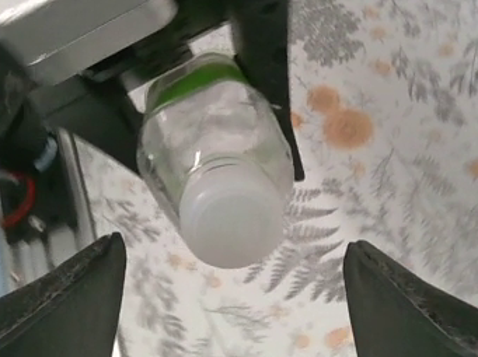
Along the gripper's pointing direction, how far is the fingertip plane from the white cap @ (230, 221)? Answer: 0.02 meters
